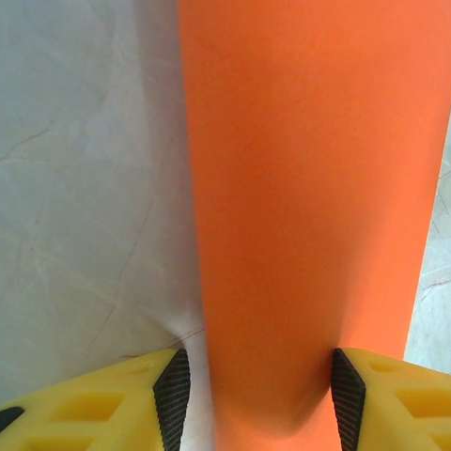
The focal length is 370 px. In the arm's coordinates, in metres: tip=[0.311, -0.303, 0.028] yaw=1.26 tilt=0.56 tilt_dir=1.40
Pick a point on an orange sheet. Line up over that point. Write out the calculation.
Orange sheet: at (318, 101)
Spot straight below the gripper: (252, 358)
Gap right in the picture ≈ 0.018 m
Gap up in the picture ≈ 0.062 m
Picture right, in the arm's axes = (cos(yaw), sin(yaw)) = (cos(1.26), sin(1.26)) = (0.306, 0.952)
Picture up, in the arm's axes = (-sin(yaw), cos(yaw)) = (-0.952, 0.306)
Move = gap right · picture right + gap up · picture up = 0.018 · (0.306, 0.952) + 0.062 · (-0.952, 0.306) = (-0.054, 0.036) m
Target = tip + move = (0.311, -0.303) + (-0.054, 0.036) = (0.257, -0.267) m
Distance to move = √((-0.054)² + 0.036²) = 0.065 m
Lined up before moving (within 0.02 m)? 0.065 ≥ 0.02, so no
